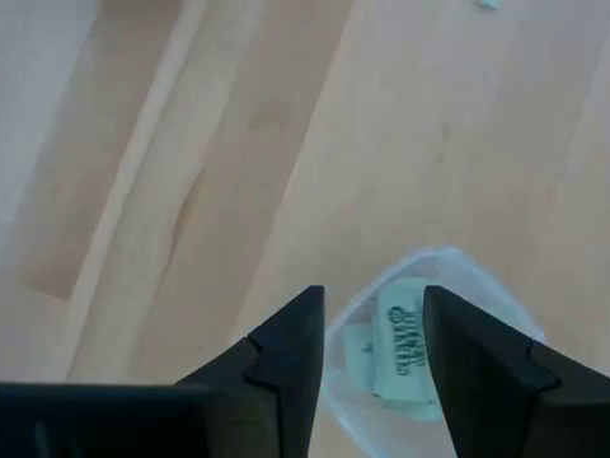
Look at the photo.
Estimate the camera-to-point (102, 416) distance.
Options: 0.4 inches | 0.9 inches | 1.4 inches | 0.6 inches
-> 1.4 inches
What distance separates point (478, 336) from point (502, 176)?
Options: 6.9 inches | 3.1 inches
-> 6.9 inches
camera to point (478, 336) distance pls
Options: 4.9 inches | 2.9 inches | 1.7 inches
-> 2.9 inches
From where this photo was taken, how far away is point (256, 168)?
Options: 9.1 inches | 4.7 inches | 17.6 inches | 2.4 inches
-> 9.1 inches
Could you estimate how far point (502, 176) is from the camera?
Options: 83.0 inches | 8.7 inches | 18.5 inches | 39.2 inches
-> 8.7 inches
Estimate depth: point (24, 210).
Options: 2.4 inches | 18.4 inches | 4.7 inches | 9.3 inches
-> 9.3 inches
